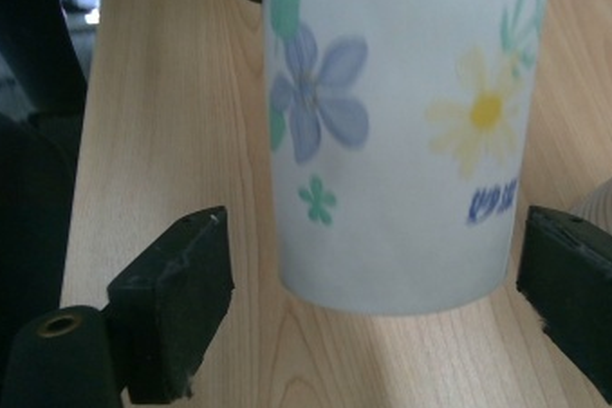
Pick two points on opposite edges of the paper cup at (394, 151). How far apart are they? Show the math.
Real size: about 5.9 cm
Edges: (273, 151), (520, 151)
Apparent size = 520 - 273 = 247 px
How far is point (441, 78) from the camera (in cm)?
7.9
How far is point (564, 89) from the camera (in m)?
0.242
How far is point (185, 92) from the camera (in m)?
0.230
